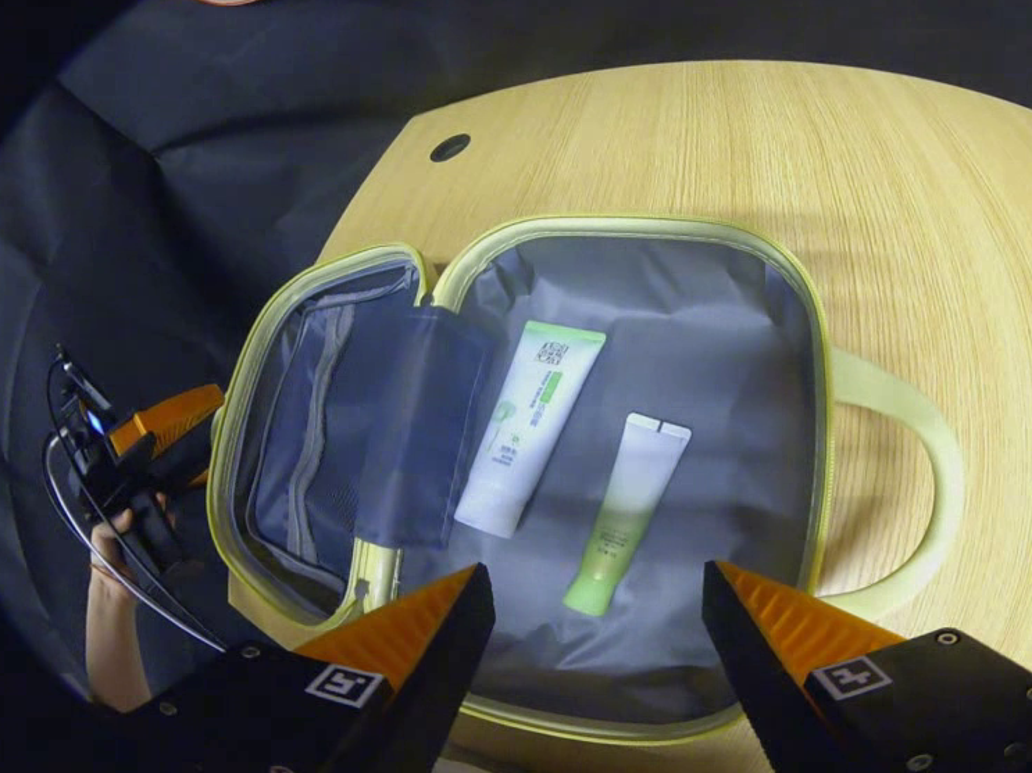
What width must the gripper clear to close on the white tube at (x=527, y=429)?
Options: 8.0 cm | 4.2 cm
4.2 cm

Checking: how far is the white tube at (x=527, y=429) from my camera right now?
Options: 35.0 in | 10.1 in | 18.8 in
10.1 in

